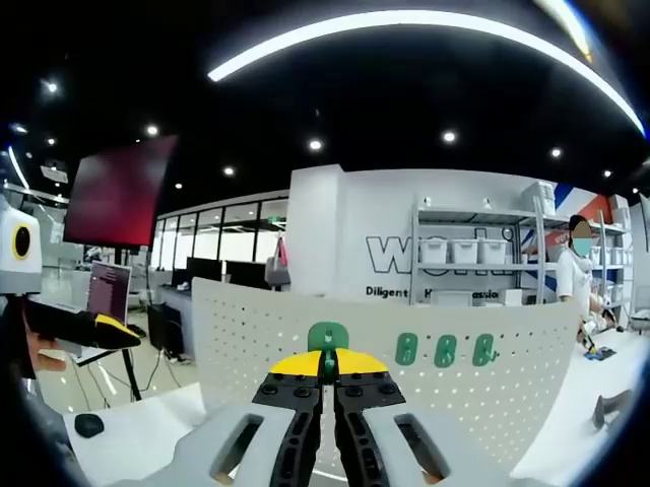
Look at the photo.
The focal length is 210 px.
Q: Checking: how far is pixel (x=349, y=205) from my camera right now (m)? Number only.
A: 2.87
Q: Can you tell if pixel (x=319, y=158) is more than 1.9 metres away from the camera? True or false?
A: true
Q: How far is pixel (x=305, y=150) to pixel (x=335, y=180) (m)? Number only.
A: 0.97
Q: Could you tell me how far apart pixel (x=221, y=214) and pixel (x=234, y=344) really are (m)? Number only.
A: 4.78
Q: Need depth of pixel (x=234, y=344) from the camera. I need it in m. Number only.
A: 0.33
Q: When you look at this picture and think about how far things are from the camera, which would you say is nearer, pixel (x=221, y=214) or pixel (x=415, y=175)?
A: pixel (x=415, y=175)
Q: How much further from the camera does pixel (x=305, y=150) appear to be than pixel (x=335, y=180) (m)? Number only.
A: 0.49
